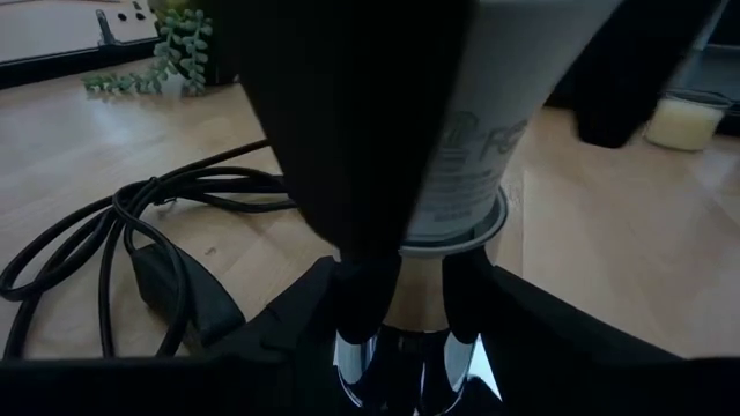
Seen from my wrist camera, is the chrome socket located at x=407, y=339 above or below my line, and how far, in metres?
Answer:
0.005 m down
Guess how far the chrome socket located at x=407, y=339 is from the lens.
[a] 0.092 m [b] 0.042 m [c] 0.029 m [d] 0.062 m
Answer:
a
